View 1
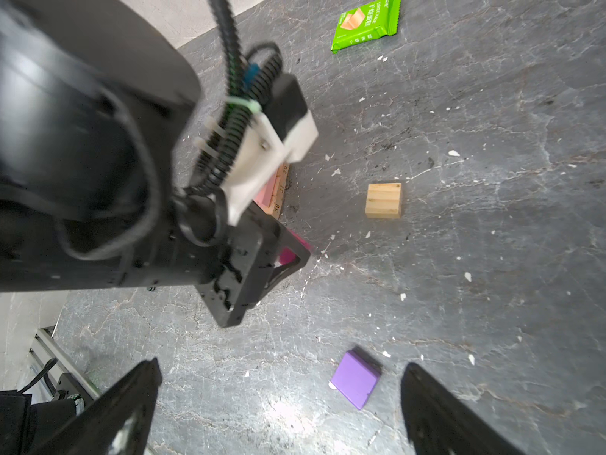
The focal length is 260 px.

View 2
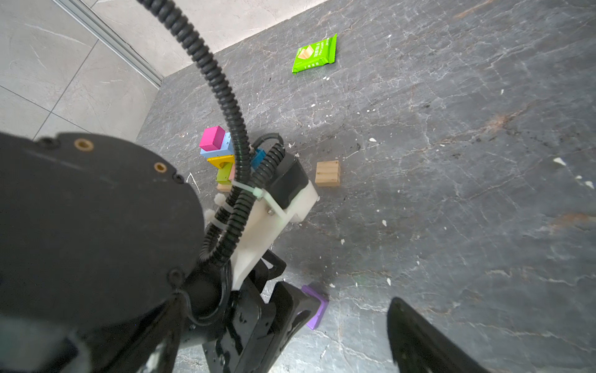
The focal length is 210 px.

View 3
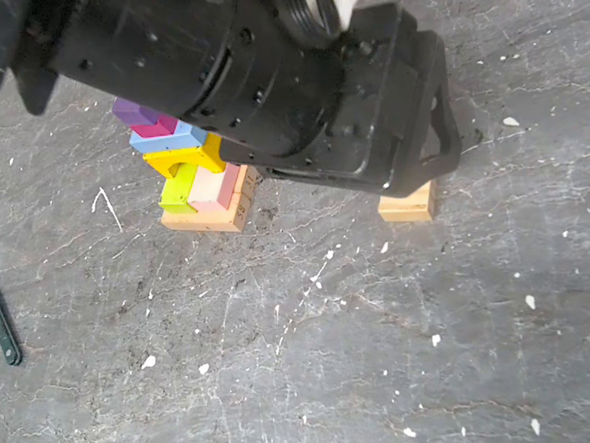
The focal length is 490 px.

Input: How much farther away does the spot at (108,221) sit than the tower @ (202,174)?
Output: 82 mm
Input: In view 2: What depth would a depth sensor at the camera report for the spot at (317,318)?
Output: 216 mm
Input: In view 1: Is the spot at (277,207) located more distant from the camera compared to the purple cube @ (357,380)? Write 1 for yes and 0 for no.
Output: 1
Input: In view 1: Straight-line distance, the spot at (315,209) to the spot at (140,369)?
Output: 235 mm
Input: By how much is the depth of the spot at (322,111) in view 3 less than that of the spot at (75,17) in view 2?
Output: 406 mm
